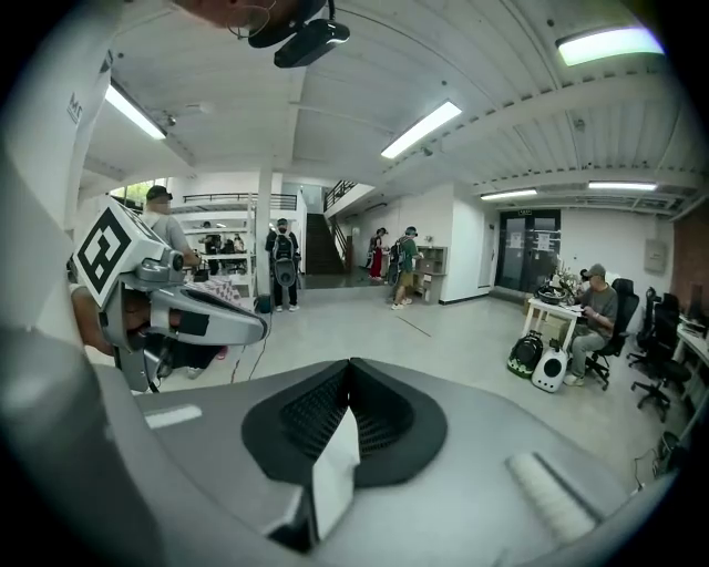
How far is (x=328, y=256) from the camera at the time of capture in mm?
5433

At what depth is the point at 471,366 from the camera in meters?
1.493

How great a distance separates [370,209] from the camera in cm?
553.5

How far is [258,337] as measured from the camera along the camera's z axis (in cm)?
14.0

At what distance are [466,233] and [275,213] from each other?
544.3cm

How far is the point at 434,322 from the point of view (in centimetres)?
259.4

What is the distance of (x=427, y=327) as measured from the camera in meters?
2.456

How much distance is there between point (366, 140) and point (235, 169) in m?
2.558

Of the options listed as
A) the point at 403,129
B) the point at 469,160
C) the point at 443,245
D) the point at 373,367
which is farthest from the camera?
the point at 443,245

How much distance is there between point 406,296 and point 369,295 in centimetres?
82.5

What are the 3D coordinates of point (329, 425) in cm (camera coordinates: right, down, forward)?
(-1.4, 8.8, 8.1)

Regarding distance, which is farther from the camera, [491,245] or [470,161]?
[491,245]

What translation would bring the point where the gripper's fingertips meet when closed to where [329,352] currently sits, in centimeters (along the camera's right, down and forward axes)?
(-26.5, 79.5, 172.7)

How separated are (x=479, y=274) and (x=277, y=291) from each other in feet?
15.522

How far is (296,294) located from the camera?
120.18 inches

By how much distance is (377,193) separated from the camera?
4293 millimetres

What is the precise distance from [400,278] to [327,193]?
407.9cm

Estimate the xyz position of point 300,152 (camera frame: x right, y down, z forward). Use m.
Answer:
(-0.973, -2.379, 2.597)

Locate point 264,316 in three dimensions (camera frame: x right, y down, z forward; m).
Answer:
(-1.573, 0.648, 2.724)

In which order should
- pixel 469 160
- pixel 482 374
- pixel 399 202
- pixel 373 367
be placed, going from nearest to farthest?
pixel 373 367, pixel 482 374, pixel 469 160, pixel 399 202

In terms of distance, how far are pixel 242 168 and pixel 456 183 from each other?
4.599 metres

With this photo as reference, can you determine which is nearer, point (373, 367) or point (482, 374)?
point (373, 367)

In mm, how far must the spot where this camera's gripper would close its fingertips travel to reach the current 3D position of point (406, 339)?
2268

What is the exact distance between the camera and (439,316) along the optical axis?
2.853 metres

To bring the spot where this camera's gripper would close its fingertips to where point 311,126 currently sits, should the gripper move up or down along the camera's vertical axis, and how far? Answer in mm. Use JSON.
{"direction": "up", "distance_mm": 2339}

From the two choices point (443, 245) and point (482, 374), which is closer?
point (482, 374)

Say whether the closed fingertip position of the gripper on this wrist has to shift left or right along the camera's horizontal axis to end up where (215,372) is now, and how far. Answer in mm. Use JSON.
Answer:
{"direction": "left", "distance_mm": 1376}
